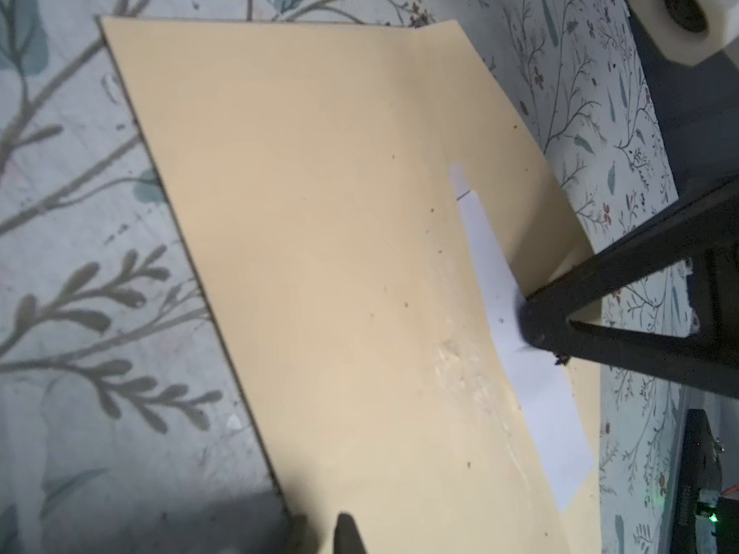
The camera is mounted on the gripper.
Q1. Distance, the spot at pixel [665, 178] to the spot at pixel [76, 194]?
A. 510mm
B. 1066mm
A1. A

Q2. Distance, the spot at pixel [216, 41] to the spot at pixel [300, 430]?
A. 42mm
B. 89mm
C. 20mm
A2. B

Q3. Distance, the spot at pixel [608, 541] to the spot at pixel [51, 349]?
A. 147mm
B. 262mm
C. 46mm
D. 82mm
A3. B

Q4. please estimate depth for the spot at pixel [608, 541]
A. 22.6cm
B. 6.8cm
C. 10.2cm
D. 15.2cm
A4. A

